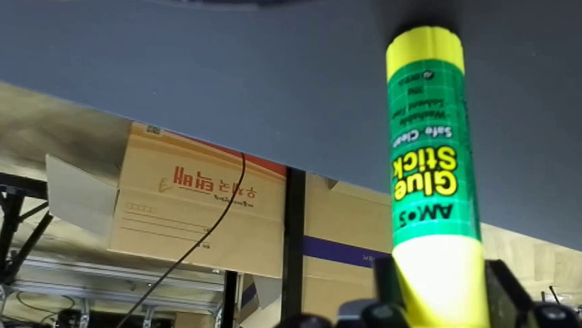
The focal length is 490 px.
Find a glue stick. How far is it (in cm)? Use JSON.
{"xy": [433, 189], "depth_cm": 16.4}
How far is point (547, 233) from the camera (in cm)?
36.0
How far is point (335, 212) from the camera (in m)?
1.432
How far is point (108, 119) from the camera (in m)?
1.371
